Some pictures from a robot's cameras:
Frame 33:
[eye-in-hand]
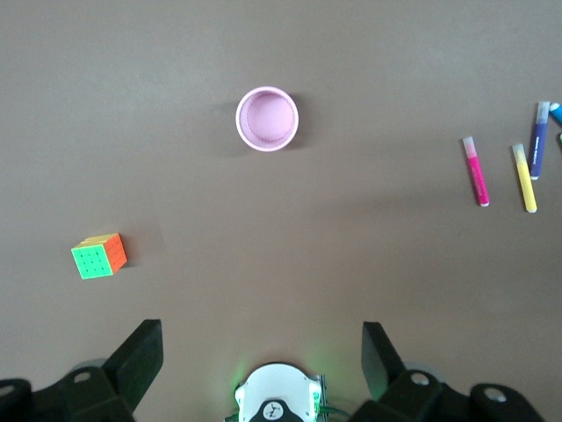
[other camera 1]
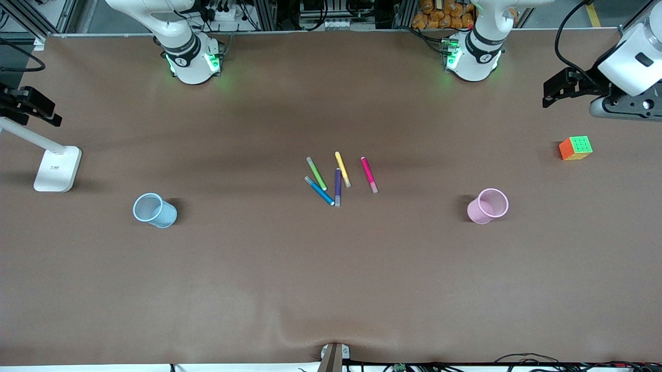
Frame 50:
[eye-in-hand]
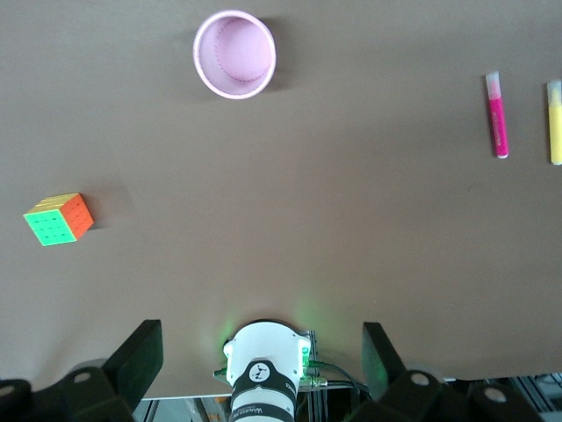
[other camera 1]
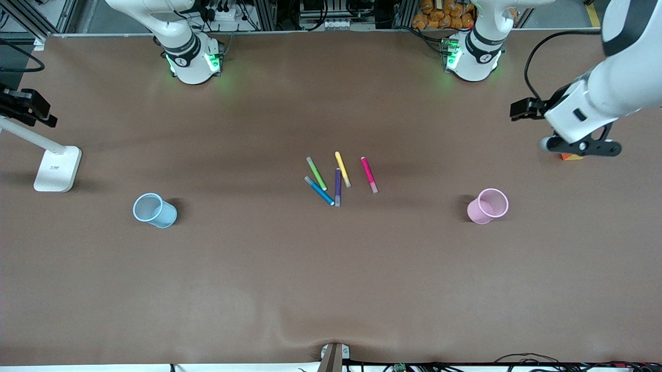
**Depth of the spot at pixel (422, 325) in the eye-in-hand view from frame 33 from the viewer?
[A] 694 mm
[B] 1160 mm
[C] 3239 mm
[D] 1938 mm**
A

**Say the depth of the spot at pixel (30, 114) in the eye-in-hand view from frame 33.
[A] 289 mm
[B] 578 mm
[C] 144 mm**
B

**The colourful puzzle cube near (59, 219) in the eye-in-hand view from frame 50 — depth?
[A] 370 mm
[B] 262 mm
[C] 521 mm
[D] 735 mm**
C

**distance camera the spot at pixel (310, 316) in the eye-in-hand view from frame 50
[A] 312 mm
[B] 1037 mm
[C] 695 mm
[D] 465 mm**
C

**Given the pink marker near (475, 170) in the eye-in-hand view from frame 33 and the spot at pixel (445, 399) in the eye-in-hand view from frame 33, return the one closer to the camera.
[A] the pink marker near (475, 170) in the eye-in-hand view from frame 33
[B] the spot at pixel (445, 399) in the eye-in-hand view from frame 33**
B

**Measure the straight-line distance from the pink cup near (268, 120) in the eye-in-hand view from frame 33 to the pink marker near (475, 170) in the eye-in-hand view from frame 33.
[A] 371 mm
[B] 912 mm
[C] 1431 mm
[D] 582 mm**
A

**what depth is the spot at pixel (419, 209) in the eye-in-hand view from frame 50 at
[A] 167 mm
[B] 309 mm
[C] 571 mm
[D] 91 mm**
C

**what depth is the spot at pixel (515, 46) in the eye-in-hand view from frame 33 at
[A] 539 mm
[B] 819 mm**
A

